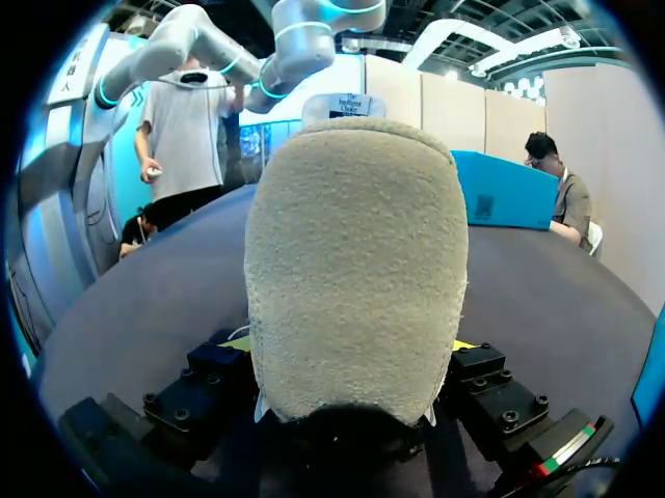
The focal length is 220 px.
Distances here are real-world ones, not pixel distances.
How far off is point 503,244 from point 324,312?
35.9 centimetres

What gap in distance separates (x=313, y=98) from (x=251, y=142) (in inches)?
84.82

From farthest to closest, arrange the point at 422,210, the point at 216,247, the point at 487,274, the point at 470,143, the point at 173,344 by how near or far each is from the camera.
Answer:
the point at 470,143
the point at 216,247
the point at 487,274
the point at 173,344
the point at 422,210

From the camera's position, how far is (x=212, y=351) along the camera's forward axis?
0.231 feet

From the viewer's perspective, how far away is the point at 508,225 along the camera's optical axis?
0.377 metres

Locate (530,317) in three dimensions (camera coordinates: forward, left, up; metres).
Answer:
(0.144, -0.170, -0.058)

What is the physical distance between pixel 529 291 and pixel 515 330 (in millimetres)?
81

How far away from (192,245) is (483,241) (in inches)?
18.33

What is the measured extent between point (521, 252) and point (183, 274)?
47.8 centimetres

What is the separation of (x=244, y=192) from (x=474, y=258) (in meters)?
0.722

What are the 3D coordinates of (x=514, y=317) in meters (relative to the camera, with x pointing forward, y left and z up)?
(0.148, -0.150, -0.056)

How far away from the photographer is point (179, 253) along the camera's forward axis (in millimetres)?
261

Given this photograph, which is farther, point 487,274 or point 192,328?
point 487,274

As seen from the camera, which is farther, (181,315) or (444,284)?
(181,315)

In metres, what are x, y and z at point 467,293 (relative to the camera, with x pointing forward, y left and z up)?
(0.188, -0.116, -0.037)

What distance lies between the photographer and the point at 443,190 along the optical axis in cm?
5.2

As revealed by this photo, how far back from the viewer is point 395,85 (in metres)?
1.575

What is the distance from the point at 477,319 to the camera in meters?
0.154

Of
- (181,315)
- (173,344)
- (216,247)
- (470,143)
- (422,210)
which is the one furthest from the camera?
(470,143)

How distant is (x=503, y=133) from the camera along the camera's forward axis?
68.17 inches

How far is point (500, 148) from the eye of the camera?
1.830 metres

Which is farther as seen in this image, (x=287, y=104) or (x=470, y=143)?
(x=470, y=143)

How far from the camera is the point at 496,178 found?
0.331 metres
